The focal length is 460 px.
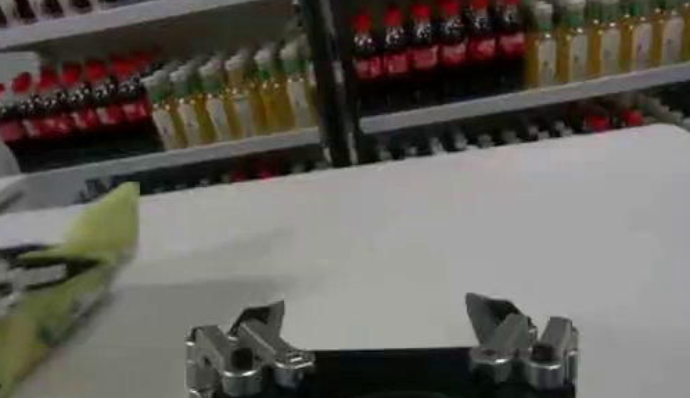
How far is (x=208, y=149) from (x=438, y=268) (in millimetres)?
939

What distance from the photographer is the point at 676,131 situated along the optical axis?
599 mm

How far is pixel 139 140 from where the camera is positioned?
4.189 ft

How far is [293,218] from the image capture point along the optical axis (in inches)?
22.45

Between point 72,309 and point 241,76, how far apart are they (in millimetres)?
889

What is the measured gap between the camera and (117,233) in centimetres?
40.8

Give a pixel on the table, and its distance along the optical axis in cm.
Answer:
[474, 228], 46.9 cm

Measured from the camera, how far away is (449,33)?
1.116m

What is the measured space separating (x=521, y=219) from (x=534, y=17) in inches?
32.27

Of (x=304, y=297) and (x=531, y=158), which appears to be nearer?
(x=304, y=297)

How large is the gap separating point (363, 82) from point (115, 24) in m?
0.628

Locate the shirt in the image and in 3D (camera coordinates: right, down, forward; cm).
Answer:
(51, 296), at (-23.1, 7.7, 36.8)

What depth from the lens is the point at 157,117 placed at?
122.5 cm

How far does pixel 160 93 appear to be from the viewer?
1.214 metres

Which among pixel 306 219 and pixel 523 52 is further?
pixel 523 52

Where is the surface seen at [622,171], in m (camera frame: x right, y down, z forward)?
(0.326, -0.032, 0.521)

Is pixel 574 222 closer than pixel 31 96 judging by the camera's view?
Yes

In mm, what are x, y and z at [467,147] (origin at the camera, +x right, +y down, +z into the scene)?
(334, -138, 1237)

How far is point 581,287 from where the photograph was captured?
1.161ft
